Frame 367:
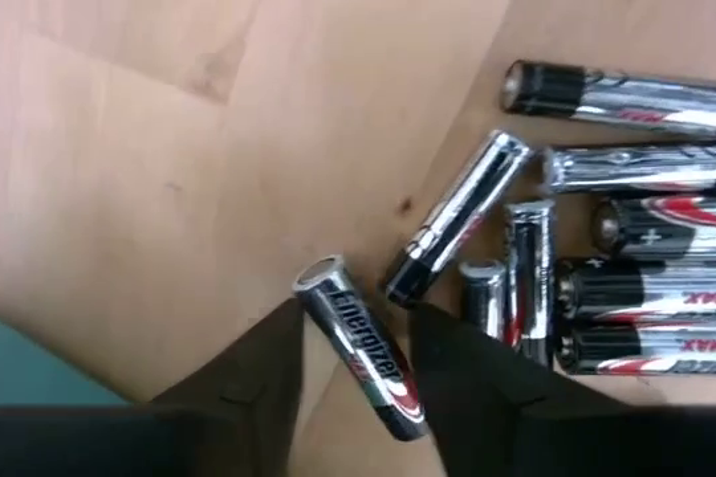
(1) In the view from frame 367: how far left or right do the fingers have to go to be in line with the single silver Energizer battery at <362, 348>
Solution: Left 2 millimetres.
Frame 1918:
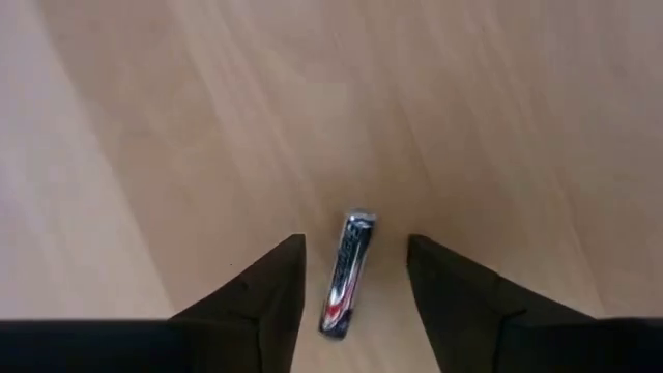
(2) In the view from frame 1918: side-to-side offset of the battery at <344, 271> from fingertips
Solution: Left 7 millimetres.
